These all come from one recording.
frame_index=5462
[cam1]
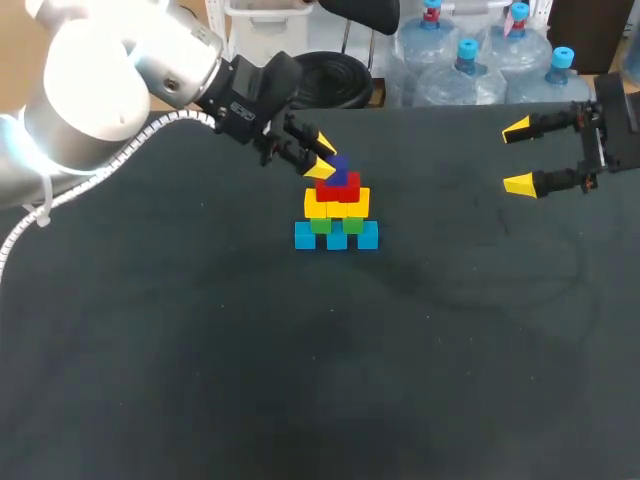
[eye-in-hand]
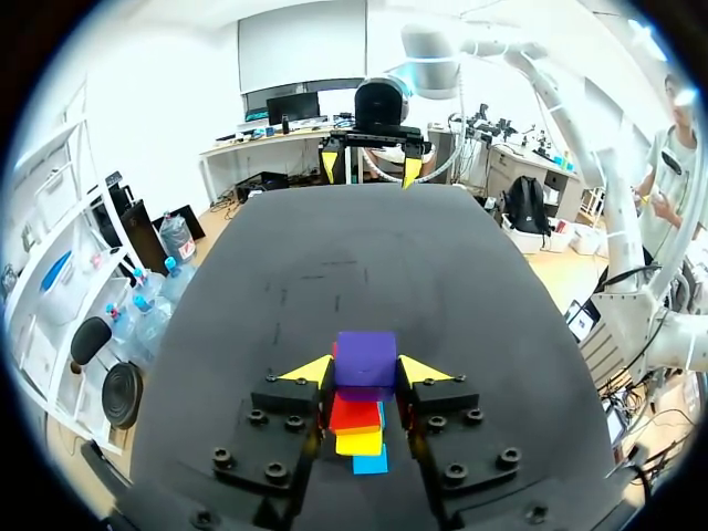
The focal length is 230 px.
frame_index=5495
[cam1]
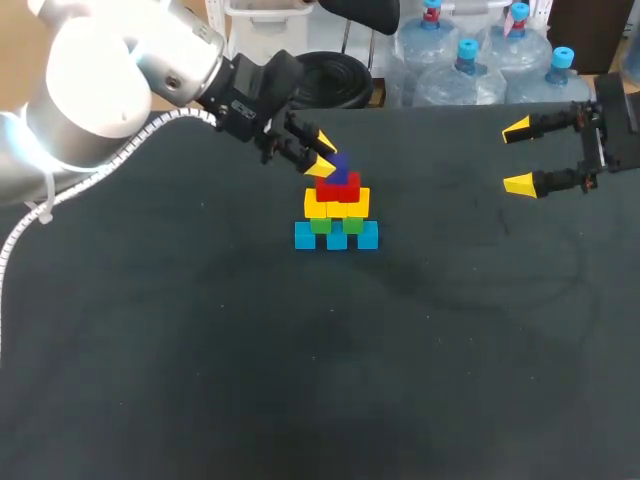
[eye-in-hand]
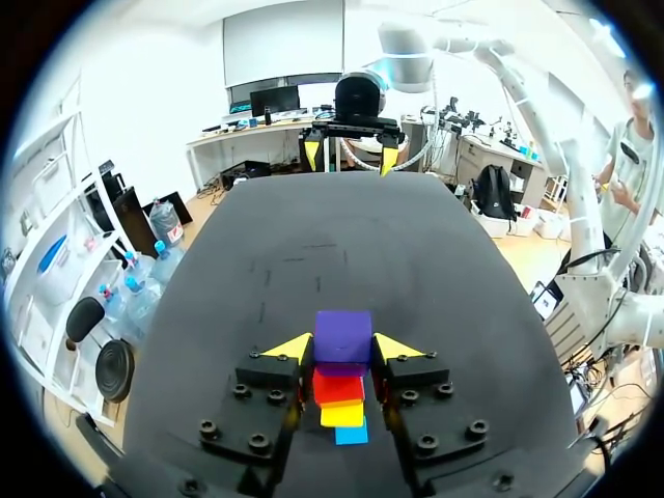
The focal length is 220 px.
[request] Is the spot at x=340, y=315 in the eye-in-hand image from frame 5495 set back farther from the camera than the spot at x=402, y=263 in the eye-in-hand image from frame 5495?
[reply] nope
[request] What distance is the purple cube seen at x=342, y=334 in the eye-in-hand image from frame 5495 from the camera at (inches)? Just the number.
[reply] 4.2
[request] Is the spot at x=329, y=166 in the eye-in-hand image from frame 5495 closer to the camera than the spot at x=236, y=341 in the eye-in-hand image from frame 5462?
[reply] nope
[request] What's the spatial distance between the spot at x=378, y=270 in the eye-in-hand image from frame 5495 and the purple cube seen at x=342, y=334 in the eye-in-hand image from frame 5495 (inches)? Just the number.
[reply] 10.2
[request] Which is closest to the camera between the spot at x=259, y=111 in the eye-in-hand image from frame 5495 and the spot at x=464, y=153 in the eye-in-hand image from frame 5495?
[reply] spot at x=464, y=153 in the eye-in-hand image from frame 5495
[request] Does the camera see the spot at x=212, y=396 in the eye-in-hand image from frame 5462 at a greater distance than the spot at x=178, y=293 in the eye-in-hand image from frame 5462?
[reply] nope
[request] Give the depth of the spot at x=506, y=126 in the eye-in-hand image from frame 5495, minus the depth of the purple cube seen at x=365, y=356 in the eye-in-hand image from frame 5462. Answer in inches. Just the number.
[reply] 68.2
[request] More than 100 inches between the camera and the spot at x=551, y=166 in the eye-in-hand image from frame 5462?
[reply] nope
